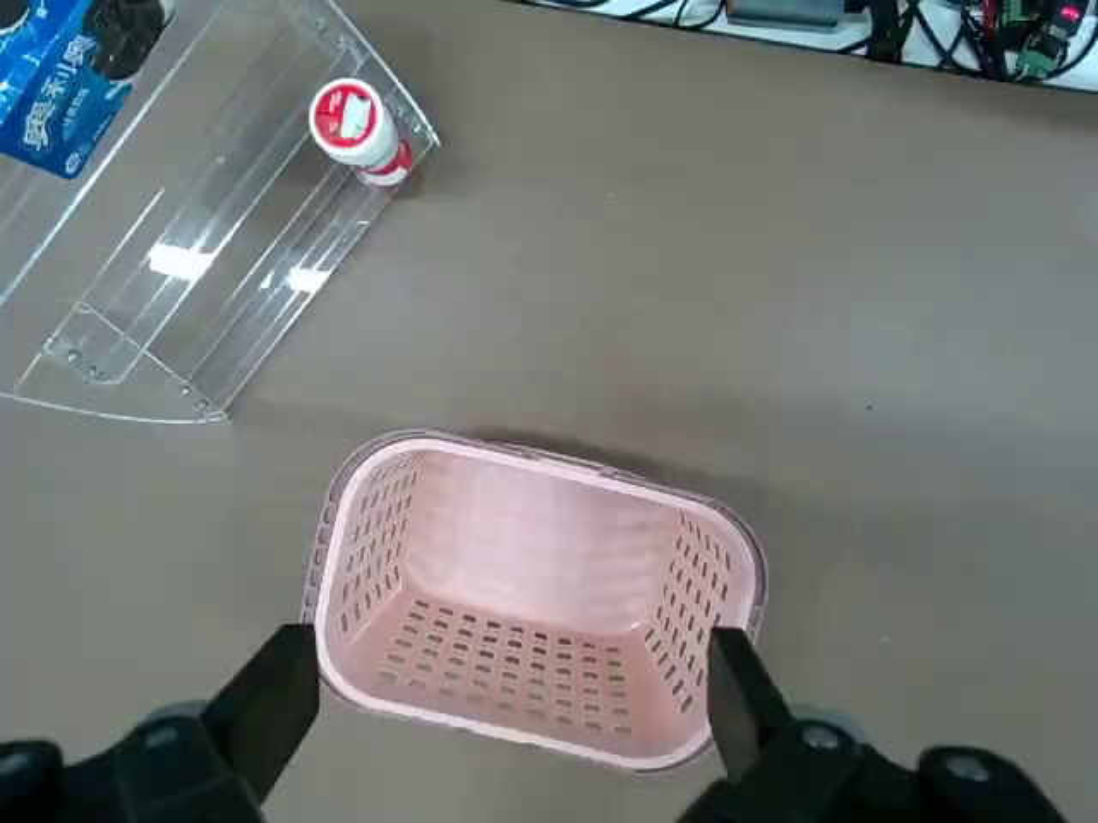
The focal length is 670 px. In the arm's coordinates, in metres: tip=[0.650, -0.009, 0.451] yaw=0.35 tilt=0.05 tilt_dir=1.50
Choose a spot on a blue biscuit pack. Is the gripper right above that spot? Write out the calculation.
Blue biscuit pack: at (74, 55)
Going straight down, the gripper lands at: (537, 463)
Gap right in the picture ≈ -0.234 m
Gap up in the picture ≈ 0.225 m
Picture right, in the arm's axes = (cos(yaw), sin(yaw)) = (cos(0.35), sin(0.35)) = (0.939, 0.343)
Picture up, in the arm's axes = (-sin(yaw), cos(yaw)) = (-0.343, 0.939)
Move = gap right × picture right + gap up × picture up = -0.234 × (0.939, 0.343) + 0.225 × (-0.343, 0.939) = (-0.297, 0.131) m
Target = tip + move = (0.650, -0.009) + (-0.297, 0.131) = (0.353, 0.122) m
Distance to move = √((-0.297)² + 0.131²) = 0.325 m
Lined up (within 0.02 m)? 0.325 ≥ 0.02, so no
